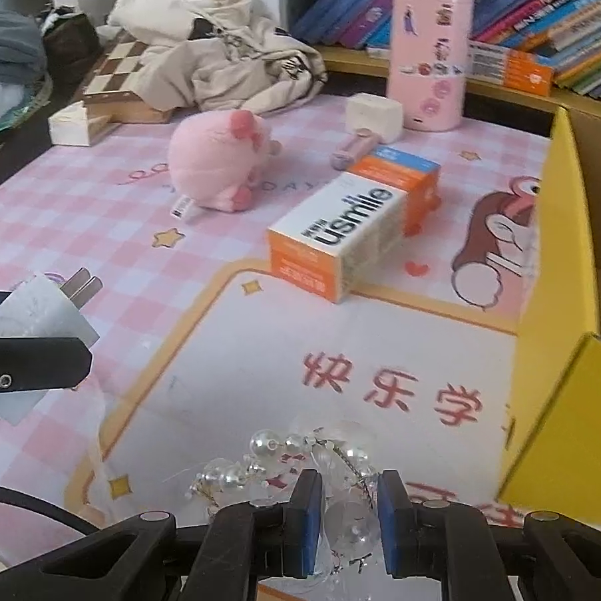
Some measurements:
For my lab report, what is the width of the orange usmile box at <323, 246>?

6.4 centimetres

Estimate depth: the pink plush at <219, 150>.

34.6 centimetres

